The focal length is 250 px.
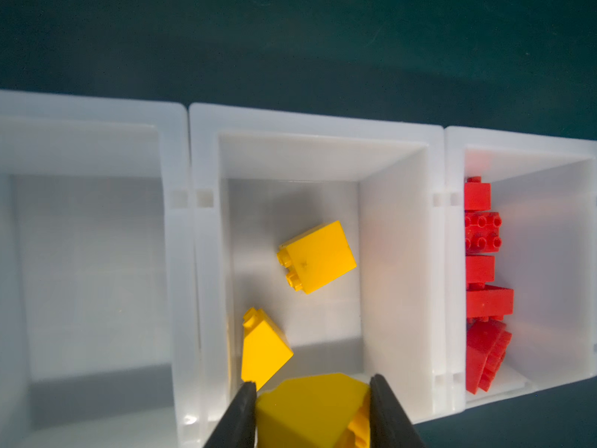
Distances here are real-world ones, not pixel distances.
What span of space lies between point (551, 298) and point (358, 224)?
0.464 ft

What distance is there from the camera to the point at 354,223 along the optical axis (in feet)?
0.650

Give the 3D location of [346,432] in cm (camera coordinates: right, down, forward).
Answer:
(1.5, 5.8, 7.0)

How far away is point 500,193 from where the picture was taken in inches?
7.95

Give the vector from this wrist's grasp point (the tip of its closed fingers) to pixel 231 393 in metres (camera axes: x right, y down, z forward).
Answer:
(-0.032, 0.012, 0.018)

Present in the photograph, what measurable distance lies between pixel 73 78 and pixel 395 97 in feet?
0.732

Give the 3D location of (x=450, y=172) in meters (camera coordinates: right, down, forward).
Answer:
(0.078, -0.024, 0.127)

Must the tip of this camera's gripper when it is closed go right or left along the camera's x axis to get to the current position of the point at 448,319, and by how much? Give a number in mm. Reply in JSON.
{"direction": "right", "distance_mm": 75}

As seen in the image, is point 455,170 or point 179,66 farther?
point 179,66

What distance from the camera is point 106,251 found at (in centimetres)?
16.3

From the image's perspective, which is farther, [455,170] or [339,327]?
[339,327]

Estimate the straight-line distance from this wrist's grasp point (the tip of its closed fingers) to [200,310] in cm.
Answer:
5.0

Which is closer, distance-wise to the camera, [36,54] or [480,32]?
[36,54]

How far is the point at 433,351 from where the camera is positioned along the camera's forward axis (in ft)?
0.400

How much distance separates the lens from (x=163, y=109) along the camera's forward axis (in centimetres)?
10.5

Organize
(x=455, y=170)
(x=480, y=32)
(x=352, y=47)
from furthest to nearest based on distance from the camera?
(x=480, y=32)
(x=352, y=47)
(x=455, y=170)

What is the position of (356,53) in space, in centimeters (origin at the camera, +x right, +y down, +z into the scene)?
(4.6, -12.4, 20.7)

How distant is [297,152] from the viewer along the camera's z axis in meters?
0.134

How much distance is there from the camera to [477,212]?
19.9cm

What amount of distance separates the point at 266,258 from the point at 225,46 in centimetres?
14.1

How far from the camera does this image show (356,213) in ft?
0.652

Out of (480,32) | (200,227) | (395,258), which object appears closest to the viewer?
(200,227)

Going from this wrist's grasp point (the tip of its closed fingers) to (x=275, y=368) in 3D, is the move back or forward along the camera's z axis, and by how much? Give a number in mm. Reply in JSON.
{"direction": "forward", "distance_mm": 61}

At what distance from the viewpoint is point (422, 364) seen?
128 mm

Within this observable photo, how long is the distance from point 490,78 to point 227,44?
0.229m

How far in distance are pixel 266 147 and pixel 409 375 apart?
0.466 feet

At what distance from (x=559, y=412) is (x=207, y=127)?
40.7 centimetres
